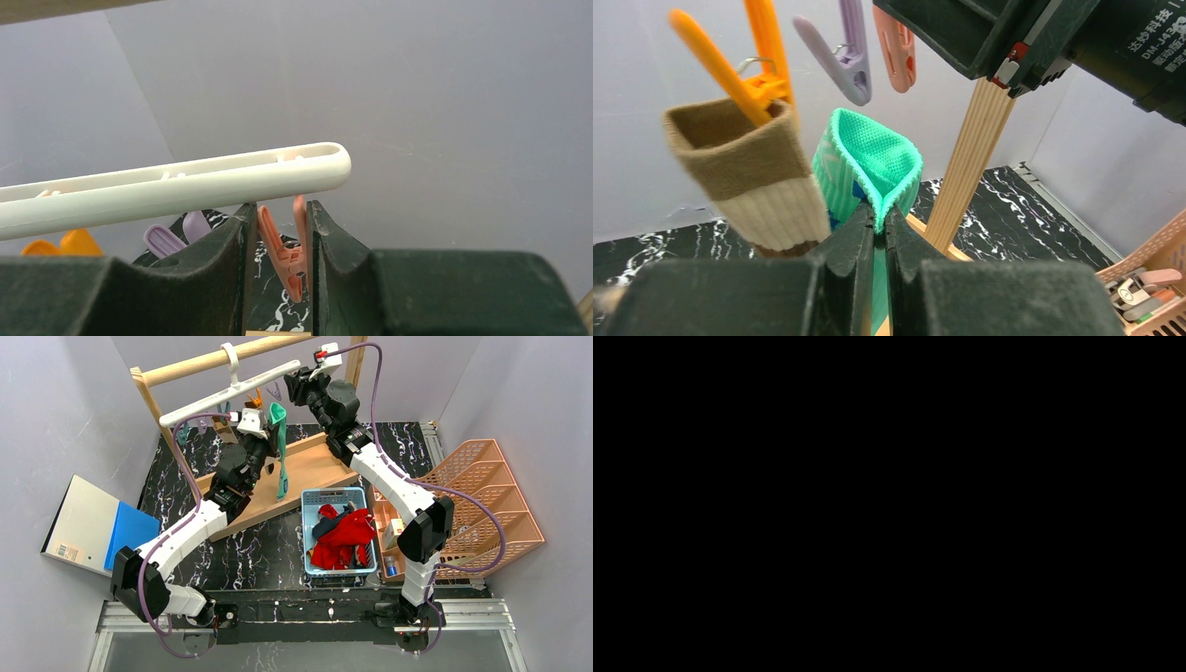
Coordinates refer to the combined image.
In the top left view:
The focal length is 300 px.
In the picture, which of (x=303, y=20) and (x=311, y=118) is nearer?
(x=303, y=20)

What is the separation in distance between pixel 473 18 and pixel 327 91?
20.3cm

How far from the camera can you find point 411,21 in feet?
1.142

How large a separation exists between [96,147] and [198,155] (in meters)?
0.207

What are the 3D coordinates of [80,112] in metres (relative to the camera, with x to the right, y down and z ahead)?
(-0.418, -0.112, 0.580)

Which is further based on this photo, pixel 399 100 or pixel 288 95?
pixel 288 95

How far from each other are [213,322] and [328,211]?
1.801 feet

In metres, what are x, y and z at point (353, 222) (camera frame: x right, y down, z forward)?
(0.110, 0.098, 0.585)

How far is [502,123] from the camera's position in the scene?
35.9 centimetres

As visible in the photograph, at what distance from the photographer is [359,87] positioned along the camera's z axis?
425 millimetres

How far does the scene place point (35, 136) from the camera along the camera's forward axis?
20.76 inches

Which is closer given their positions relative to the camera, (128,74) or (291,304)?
(291,304)

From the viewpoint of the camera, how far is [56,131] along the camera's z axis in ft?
1.813

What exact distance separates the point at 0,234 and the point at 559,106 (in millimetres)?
460

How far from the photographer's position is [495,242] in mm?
454

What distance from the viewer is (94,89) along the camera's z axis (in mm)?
591

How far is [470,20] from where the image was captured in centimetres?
32.0
